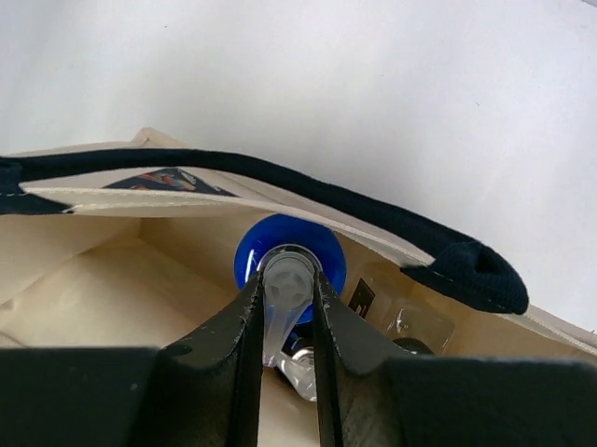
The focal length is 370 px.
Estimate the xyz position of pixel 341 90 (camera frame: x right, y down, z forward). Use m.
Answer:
(0.046, -0.143, 0.382)

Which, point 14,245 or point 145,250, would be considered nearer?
point 14,245

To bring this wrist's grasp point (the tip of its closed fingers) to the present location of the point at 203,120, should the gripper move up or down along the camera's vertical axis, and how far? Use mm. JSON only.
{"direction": "up", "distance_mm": 131}

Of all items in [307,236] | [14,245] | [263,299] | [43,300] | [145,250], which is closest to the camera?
[263,299]

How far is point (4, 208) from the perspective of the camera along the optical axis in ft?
0.471

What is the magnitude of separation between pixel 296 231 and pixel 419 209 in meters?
0.256

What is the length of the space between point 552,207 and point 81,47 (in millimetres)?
527

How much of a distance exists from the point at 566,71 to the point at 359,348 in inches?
17.92

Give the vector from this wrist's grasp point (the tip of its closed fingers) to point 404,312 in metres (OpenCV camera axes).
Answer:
(0.071, 0.034, 0.083)

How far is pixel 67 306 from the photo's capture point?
22.0 cm

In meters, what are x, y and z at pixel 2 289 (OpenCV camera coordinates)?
(-0.165, 0.035, 0.202)

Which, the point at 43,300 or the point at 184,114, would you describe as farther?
the point at 184,114

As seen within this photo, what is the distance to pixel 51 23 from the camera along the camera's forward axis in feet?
1.225

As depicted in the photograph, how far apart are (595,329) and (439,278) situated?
0.384 m

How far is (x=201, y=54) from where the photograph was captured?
1.240ft

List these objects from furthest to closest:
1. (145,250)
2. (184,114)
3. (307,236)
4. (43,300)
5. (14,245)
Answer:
(184,114) > (145,250) > (43,300) > (14,245) > (307,236)

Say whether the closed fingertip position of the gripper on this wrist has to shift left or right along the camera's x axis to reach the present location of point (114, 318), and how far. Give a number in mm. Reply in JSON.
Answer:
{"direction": "left", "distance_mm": 108}

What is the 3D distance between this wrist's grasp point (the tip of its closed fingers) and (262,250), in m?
0.025

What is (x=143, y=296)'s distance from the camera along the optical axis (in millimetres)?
247

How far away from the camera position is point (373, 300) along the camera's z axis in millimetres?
284

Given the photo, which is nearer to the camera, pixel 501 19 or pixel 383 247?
pixel 383 247

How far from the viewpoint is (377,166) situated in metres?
0.386

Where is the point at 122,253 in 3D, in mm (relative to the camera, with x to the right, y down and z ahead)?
(-141, 22, 292)

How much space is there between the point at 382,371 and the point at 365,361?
0.95 inches

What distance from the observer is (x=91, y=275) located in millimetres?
235

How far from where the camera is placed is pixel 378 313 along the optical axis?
10.19 inches

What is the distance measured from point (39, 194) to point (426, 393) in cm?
16.0
